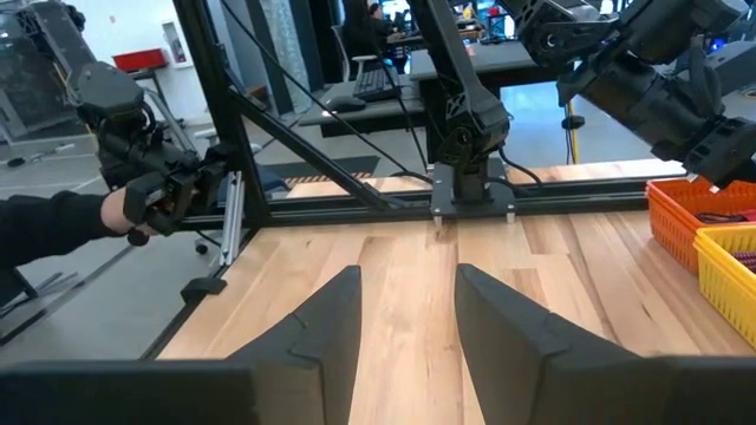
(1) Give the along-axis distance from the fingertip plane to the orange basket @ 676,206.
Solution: 28.9 cm
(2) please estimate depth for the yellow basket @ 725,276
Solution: 33.6 cm
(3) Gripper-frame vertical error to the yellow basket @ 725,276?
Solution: Down: 11.4 cm
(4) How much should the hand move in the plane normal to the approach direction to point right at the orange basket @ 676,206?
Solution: Right: 31.2 cm and down: 7.8 cm
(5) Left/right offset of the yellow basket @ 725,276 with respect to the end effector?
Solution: Right: 30.1 cm
